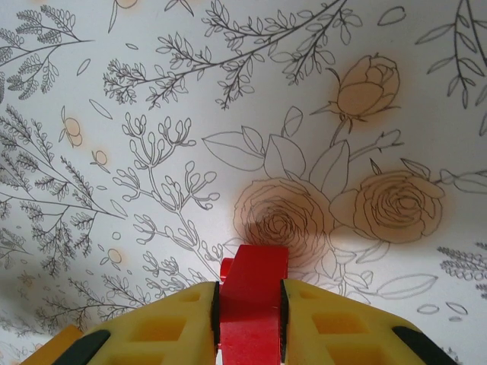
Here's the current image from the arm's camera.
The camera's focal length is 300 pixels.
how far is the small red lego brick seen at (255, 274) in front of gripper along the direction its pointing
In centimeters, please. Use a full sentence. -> Projected onto the approach axis, the distance from the fingertips to the small red lego brick seen at (255, 274) comes to 0.8 centimeters.
